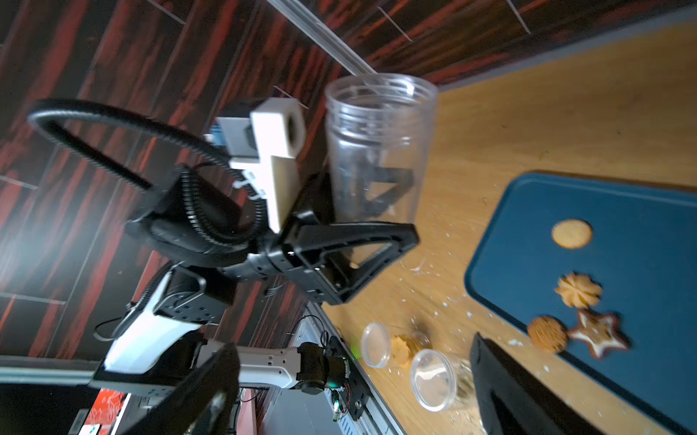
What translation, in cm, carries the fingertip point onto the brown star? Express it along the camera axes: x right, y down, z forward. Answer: (28.1, 7.3, 18.6)
